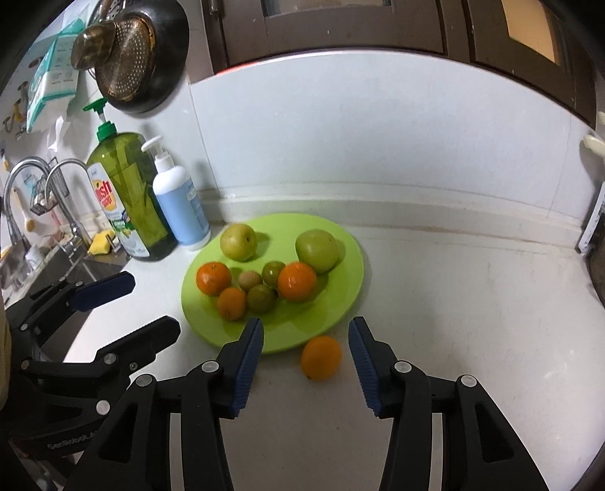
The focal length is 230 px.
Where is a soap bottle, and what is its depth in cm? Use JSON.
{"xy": [173, 184], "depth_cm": 27.0}
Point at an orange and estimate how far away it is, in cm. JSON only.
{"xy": [297, 280], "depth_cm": 22.2}
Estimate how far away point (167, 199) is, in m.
0.276
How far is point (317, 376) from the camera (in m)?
0.171
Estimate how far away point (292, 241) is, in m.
0.318
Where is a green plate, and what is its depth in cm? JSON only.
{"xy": [290, 324], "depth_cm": 21.6}
